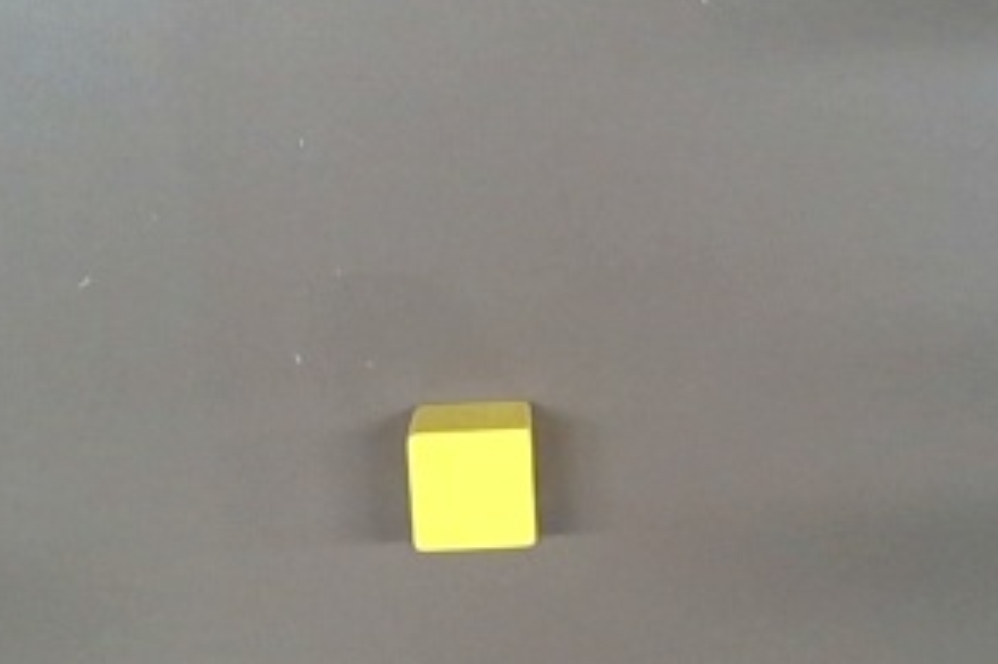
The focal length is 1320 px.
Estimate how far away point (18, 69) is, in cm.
54.6
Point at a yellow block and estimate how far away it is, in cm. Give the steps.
Pixel: (471, 451)
Opposite edges: (467, 407), (476, 549)
Size in pixels = √((476 − 467)² + (549 − 407)²) = 142 px
Real size ≈ 5.8 cm
Distance = focal length × real size ÷ size in pixels = 1320 × 5.8 ÷ 142 = 53.9 cm
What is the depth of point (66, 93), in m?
0.547
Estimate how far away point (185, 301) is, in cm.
56.3
